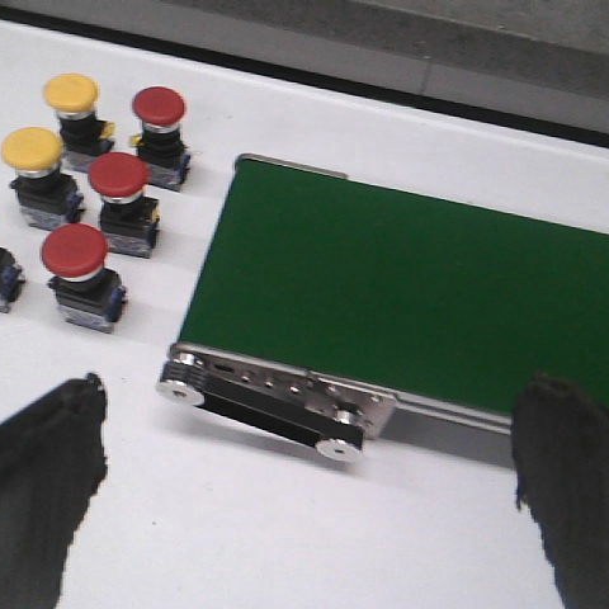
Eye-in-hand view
**What's the fingertip-to-target distance if the target is the green conveyor belt (inches)? Digits only.**
11.3

**What forward distance along the tool axis separates the fingertips from the red button at pixel (118, 174) (inches)? Digits only.**
12.4

**Looking at the image, is the red button at pixel (118, 174) situated on the gripper's left or right?**
left

